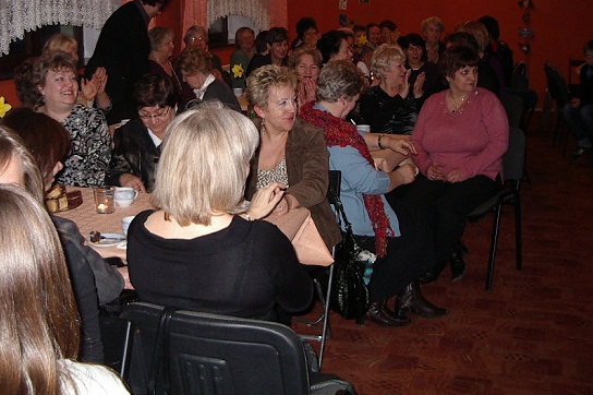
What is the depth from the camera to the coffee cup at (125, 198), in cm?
317.0
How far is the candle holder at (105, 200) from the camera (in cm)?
310.0
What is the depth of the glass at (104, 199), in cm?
310.0
